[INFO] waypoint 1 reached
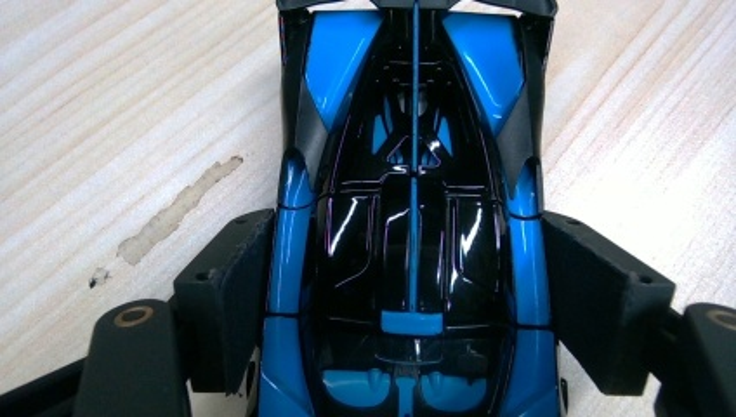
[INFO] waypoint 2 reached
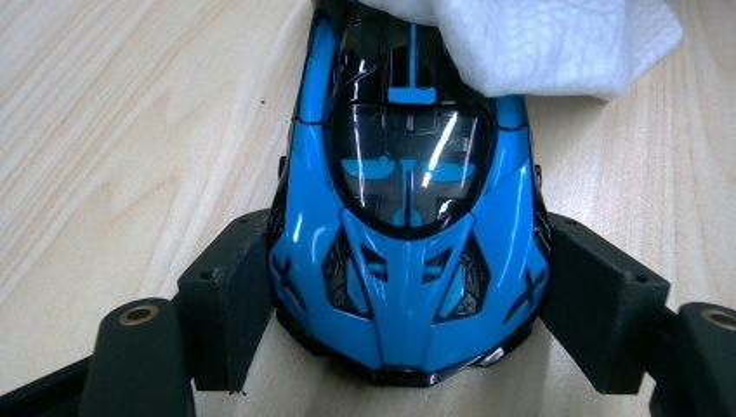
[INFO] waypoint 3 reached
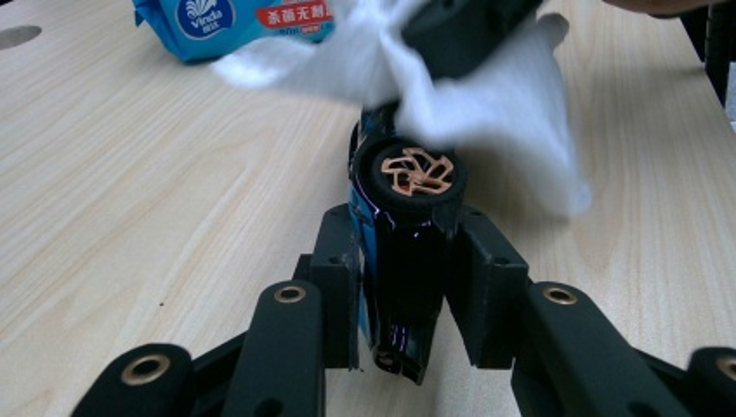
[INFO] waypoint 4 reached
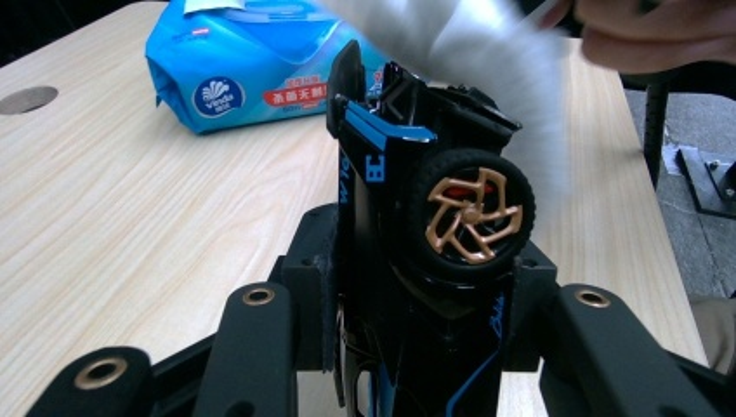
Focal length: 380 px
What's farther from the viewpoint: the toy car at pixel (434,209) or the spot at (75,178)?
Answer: the spot at (75,178)
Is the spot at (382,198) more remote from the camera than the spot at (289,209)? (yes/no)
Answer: no
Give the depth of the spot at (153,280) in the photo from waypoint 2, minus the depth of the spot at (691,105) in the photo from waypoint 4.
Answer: -130.8 cm
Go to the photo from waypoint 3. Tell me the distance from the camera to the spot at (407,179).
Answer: around 7.3 cm
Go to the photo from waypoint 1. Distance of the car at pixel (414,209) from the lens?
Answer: around 6.9 cm
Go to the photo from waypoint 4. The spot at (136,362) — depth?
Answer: around 5.8 cm
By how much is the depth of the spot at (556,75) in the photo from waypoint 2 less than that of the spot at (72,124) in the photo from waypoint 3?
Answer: 13.4 cm
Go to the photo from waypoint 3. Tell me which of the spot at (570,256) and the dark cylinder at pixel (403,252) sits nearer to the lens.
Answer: the dark cylinder at pixel (403,252)
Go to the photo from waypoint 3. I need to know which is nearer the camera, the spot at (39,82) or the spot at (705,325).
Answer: the spot at (705,325)
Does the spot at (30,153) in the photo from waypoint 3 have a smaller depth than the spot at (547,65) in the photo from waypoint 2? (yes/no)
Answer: no
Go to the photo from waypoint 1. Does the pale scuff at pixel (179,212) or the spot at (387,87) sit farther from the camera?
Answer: the pale scuff at pixel (179,212)
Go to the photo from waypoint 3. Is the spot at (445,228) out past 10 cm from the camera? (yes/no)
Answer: no
